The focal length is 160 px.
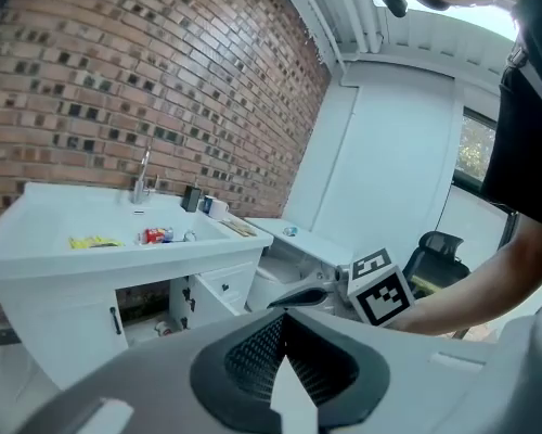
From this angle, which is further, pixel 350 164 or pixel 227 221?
pixel 350 164

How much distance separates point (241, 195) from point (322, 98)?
4.681 feet

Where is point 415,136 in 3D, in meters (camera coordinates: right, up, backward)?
(1.276, 0.770, -1.089)

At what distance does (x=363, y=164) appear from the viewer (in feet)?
4.44

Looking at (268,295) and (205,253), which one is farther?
(268,295)

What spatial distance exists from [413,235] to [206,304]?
155.1 centimetres

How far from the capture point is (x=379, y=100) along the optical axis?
126.0cm

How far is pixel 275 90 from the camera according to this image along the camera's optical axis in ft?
3.56

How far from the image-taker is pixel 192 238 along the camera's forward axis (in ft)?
2.44

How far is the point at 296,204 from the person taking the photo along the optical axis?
1.71m

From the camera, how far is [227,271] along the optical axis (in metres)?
0.68

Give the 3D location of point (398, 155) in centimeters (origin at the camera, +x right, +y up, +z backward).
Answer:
(111.6, 57.6, -118.1)

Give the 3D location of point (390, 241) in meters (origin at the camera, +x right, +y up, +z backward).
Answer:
(1.028, -0.196, -1.185)

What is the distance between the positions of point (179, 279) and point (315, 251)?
0.81 m

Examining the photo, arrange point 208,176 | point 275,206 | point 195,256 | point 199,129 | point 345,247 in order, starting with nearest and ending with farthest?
1. point 195,256
2. point 199,129
3. point 208,176
4. point 345,247
5. point 275,206

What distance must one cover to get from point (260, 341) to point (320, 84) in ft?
6.78

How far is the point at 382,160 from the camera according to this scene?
126.1 cm

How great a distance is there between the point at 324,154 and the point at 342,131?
296 millimetres

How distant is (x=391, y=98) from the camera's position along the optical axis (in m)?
1.19

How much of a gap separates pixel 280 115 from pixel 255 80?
0.36m

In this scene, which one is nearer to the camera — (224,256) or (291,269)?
(224,256)

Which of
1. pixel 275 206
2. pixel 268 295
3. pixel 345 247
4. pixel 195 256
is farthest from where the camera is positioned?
pixel 275 206

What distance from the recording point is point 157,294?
0.90m
